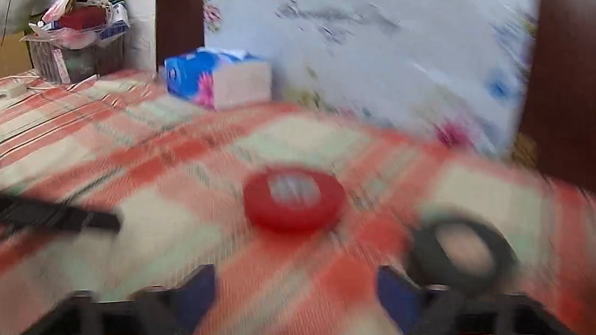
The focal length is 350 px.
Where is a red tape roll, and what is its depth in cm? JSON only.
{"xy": [284, 199], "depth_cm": 23.3}
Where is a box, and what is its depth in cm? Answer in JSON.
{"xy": [217, 80], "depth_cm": 40.5}
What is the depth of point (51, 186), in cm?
25.5
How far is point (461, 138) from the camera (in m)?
0.371
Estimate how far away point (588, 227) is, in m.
0.231
